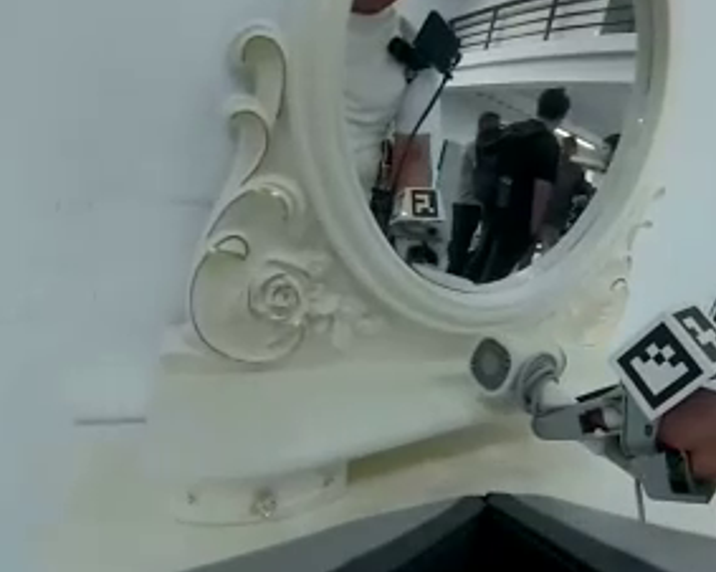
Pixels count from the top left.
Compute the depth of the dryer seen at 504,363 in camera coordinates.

15.7 in.

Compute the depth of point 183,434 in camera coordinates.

12.9 in.

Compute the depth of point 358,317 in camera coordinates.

17.3 in.

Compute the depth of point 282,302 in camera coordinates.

15.2 in.

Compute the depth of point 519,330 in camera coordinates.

20.2 in.

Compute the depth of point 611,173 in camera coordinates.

19.9 in.

